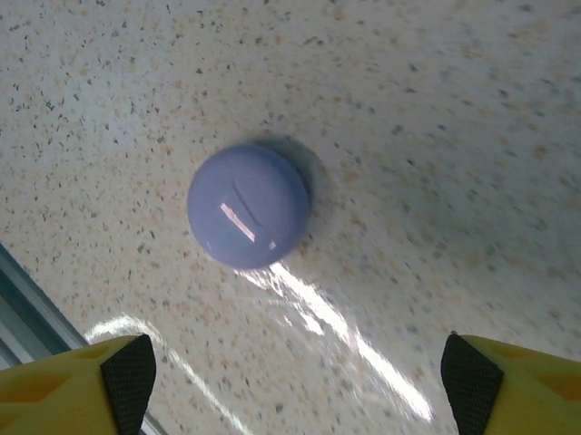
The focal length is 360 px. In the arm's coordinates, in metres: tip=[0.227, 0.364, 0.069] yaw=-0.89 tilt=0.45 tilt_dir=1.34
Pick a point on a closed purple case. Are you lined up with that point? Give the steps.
Closed purple case: pixel (247, 218)
Where the gripper would land: (335, 290)
Gap right in the picture ≈ -0.029 m
Gap up in the picture ≈ 0.031 m
Picture right, in the arm's axes = (cos(yaw), sin(yaw)) = (cos(-0.89), sin(-0.89)) = (0.629, -0.777)
Picture up, in the arm's axes = (-sin(yaw), cos(yaw)) = (0.777, 0.629)
Move = gap right × picture right + gap up × picture up = -0.029 × (0.629, -0.777) + 0.031 × (0.777, 0.629) = (0.006, 0.042) m
New position = tip + move = (0.227, 0.364) + (0.006, 0.042) = (0.233, 0.406) m
Distance to move = √(0.006² + 0.042²) = 0.042 m
Lined up (within 0.02 m)? 0.042 ≥ 0.02, so no
